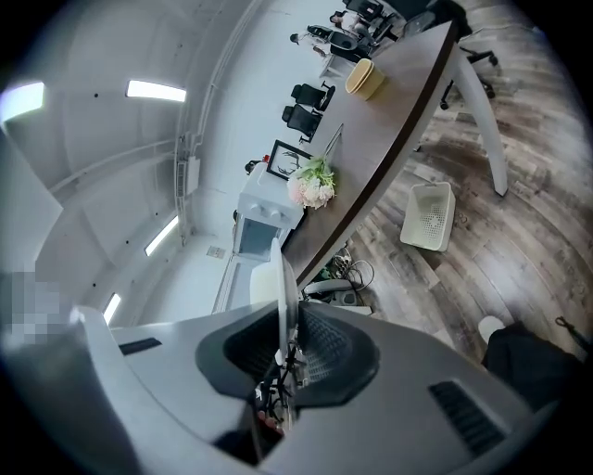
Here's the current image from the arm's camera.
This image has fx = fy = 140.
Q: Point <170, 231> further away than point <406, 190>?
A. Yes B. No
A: A
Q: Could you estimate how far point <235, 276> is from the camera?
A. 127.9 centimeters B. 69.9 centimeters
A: B
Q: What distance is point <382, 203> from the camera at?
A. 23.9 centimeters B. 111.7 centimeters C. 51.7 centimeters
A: B
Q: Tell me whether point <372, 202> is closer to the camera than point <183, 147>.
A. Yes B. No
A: A
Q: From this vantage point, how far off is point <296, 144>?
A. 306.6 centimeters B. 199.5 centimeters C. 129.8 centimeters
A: A
